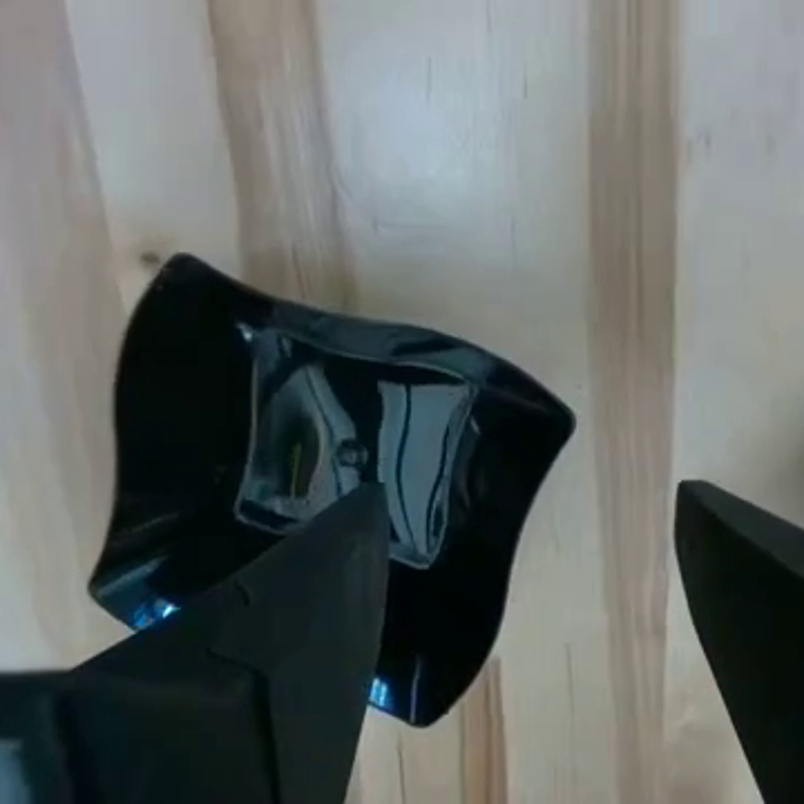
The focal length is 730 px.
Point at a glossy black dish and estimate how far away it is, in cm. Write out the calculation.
Location: (293, 403)
Edges: (117, 421), (512, 558)
Apparent span = sqrt((512 - 117)^2 + (558 - 421)^2) = 418 px
Physical span: about 10.1 cm
Distance = focal length * physical span / apparent span = 730 * 10.1 / 418 = 17.6 cm
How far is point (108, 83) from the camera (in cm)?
15.9
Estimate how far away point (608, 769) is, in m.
0.201
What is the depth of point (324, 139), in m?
0.159
